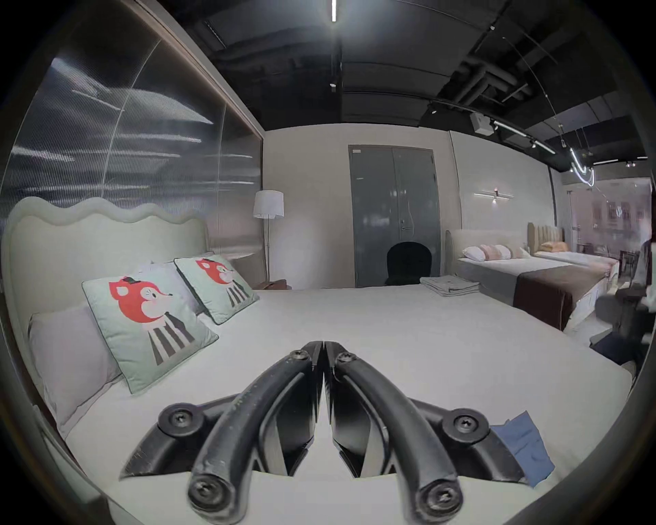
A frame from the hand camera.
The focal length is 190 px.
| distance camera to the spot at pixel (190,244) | 1178 millimeters. |
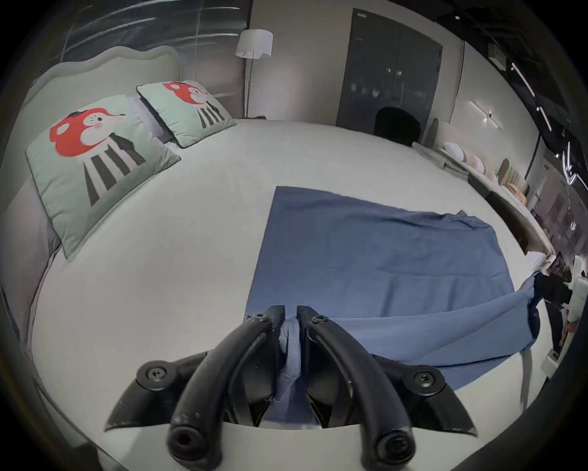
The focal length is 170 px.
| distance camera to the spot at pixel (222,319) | 154 millimeters. |
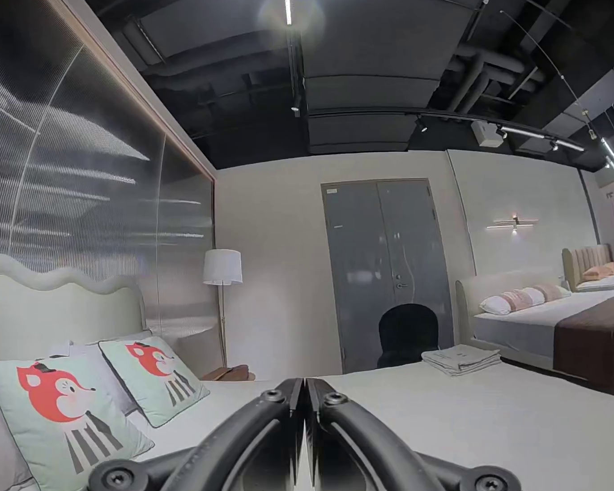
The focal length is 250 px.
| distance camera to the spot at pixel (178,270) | 2092 millimeters. |
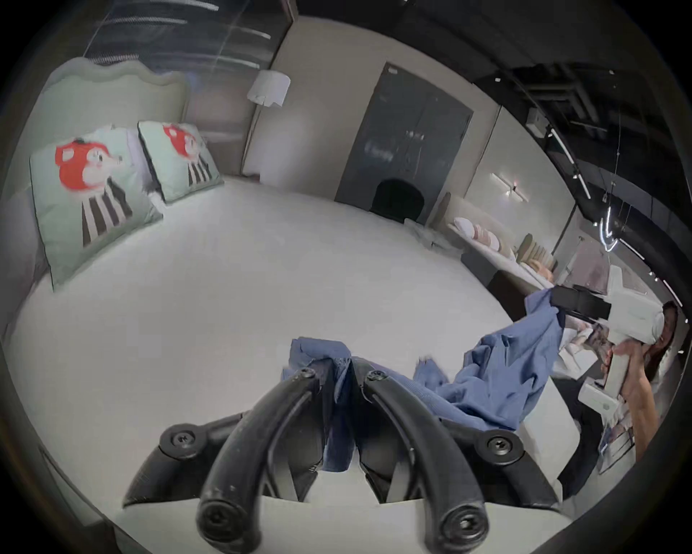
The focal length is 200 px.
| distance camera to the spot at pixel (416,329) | 449 millimeters. |
